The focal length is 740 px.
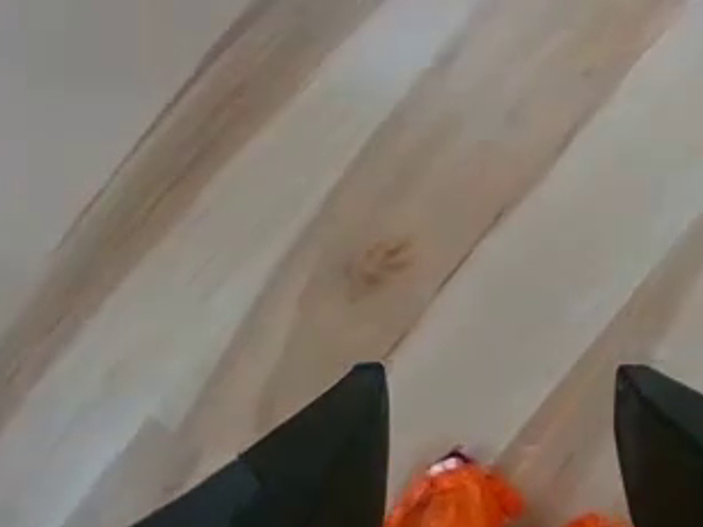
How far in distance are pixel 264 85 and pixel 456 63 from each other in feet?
0.162

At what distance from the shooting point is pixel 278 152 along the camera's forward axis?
19.2 cm

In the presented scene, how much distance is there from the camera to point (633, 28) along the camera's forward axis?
0.192 metres

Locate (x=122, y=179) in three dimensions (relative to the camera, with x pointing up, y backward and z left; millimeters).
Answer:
(21, -191, 56)

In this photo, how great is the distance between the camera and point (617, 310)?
0.209 m

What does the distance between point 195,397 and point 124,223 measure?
1.96 inches

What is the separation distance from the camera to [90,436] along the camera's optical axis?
0.205 meters

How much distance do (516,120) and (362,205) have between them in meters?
0.047

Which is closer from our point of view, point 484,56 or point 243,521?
point 243,521

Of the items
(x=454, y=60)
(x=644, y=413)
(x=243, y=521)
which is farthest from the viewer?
(x=454, y=60)

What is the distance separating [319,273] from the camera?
7.87 inches

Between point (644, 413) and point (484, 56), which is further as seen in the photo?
point (484, 56)

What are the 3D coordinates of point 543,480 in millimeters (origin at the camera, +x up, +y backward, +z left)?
(-65, -218, -58)

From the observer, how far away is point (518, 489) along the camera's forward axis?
0.715 ft

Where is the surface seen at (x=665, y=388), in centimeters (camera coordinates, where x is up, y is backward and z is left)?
(-1.6, -9.2, -4.1)

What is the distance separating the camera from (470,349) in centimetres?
20.8

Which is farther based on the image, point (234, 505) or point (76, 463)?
point (76, 463)

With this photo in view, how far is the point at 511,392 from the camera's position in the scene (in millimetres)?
212

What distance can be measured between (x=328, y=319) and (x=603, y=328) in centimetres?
8.0

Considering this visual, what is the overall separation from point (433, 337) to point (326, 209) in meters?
0.047

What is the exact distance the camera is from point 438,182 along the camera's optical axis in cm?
19.7

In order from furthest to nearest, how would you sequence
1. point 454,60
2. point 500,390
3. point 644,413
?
point 500,390 → point 454,60 → point 644,413

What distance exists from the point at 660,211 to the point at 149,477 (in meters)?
0.160
